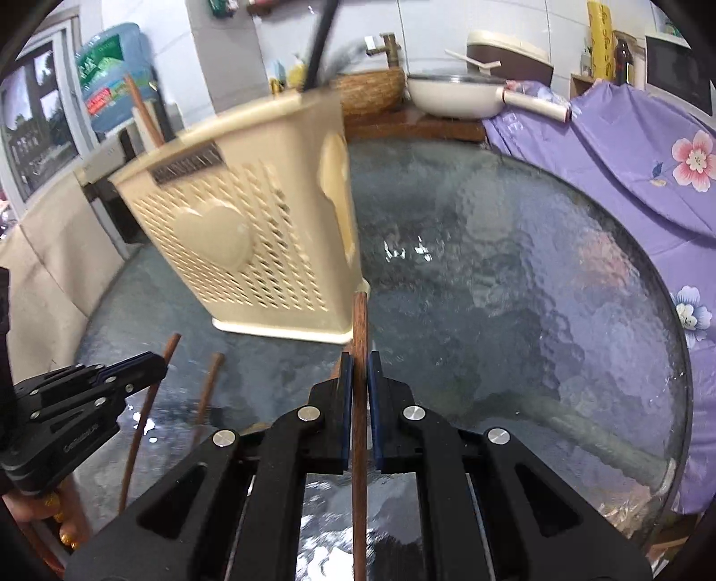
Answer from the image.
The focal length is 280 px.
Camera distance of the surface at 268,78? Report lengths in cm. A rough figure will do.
89 cm.
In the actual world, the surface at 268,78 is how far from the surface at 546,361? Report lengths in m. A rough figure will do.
1.31 m.
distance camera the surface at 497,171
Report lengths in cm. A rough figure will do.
36 cm.
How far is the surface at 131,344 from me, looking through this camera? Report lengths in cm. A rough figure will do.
23 cm.
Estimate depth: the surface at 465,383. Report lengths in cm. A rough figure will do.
16 cm.
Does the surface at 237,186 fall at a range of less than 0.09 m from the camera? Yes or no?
No.
